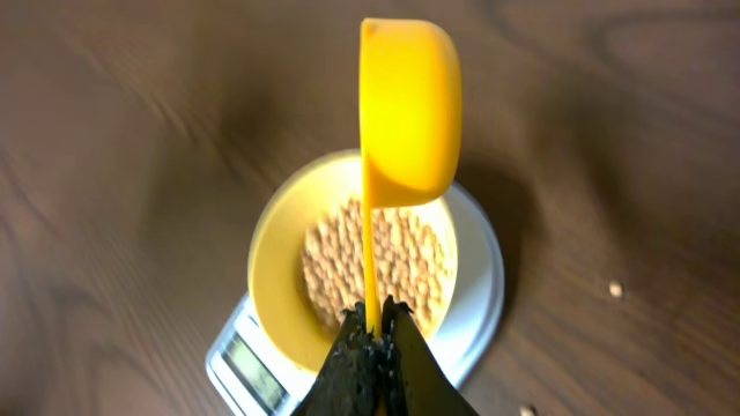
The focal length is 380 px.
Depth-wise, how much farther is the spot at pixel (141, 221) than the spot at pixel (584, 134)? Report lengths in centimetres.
13.6 cm

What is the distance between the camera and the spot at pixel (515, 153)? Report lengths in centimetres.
26.4 cm

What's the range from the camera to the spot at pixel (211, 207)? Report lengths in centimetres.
35.6 cm

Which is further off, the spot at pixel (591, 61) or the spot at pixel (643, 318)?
The spot at pixel (591, 61)

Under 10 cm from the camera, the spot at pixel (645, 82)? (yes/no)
No

